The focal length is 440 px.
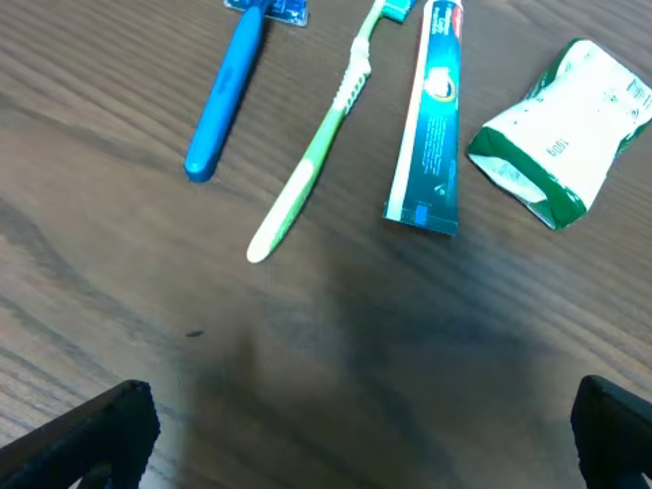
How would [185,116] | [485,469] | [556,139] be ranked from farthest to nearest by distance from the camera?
[185,116] > [556,139] > [485,469]

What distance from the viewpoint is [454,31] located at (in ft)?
0.70

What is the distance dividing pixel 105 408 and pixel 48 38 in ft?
0.68

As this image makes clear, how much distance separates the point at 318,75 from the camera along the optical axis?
0.727ft

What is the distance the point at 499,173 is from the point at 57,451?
18.6cm

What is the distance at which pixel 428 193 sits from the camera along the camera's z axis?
190mm

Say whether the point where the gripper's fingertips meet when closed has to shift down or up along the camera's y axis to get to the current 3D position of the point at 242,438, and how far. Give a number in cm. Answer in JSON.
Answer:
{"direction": "down", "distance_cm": 3.4}

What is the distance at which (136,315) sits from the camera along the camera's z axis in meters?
0.17

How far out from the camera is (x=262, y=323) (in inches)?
6.79

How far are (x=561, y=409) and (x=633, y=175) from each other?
0.13m

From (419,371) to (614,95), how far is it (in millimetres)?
153

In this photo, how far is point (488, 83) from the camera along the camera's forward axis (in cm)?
23.0

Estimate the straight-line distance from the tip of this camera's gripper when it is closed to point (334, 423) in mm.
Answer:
72

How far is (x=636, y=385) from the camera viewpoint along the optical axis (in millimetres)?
173

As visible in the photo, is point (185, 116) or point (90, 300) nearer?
point (90, 300)

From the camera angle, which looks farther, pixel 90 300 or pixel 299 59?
pixel 299 59

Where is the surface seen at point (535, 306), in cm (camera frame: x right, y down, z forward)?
(9.0, 2.6, 18.3)

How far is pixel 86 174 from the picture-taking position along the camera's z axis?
0.19m

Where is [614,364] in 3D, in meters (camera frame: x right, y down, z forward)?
(0.121, 0.050, 0.176)

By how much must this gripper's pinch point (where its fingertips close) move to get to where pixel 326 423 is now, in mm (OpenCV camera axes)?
(-5, 31, 65)

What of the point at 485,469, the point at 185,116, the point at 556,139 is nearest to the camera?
the point at 485,469

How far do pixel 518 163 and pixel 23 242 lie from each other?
0.20 metres

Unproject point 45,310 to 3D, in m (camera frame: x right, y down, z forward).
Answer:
(-0.103, 0.024, 0.168)

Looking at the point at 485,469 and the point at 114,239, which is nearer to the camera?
the point at 485,469

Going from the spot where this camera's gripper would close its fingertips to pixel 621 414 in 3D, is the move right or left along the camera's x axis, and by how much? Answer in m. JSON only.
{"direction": "right", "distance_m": 0.048}

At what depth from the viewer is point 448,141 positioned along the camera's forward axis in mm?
197

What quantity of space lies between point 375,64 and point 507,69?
2.90 inches
